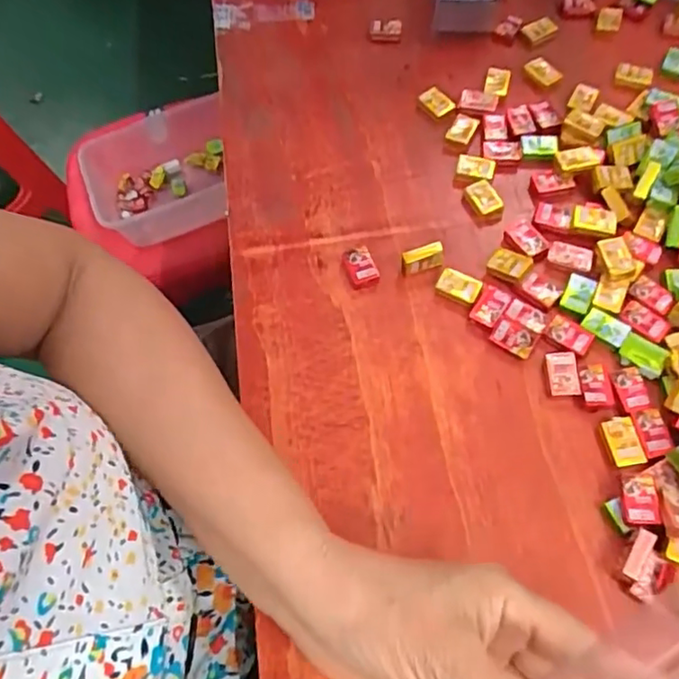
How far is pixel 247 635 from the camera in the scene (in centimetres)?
34.1

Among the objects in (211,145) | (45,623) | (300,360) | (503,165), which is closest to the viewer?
(45,623)

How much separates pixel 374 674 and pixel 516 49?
0.44 m

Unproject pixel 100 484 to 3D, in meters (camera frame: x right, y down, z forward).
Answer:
(-0.100, 0.061, 0.253)

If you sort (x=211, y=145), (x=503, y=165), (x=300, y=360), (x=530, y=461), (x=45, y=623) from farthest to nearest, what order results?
(x=211, y=145) → (x=503, y=165) → (x=300, y=360) → (x=530, y=461) → (x=45, y=623)

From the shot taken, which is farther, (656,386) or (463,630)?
(656,386)

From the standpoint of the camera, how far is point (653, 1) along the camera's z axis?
45.4 centimetres

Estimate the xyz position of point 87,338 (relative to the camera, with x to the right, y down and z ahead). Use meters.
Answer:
(-0.119, 0.000, 0.286)

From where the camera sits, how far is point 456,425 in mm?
335

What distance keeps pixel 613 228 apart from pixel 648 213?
28 millimetres

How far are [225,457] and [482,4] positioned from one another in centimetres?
37.8

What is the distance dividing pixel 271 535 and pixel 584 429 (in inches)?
7.22

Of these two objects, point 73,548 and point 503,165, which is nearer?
point 73,548

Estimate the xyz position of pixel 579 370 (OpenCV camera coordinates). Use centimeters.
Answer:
(13.6, 1.8, 33.4)

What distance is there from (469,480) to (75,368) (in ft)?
0.69

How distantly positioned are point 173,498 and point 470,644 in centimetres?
14.7

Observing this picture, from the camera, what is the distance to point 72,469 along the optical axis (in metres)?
0.24

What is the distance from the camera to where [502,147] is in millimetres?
406

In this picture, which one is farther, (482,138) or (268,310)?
(482,138)

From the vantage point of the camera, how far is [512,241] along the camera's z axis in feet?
1.24

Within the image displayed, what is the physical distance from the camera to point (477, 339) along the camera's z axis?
1.166ft

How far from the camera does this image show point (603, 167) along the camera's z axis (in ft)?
1.27

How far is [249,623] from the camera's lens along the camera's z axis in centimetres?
34.3
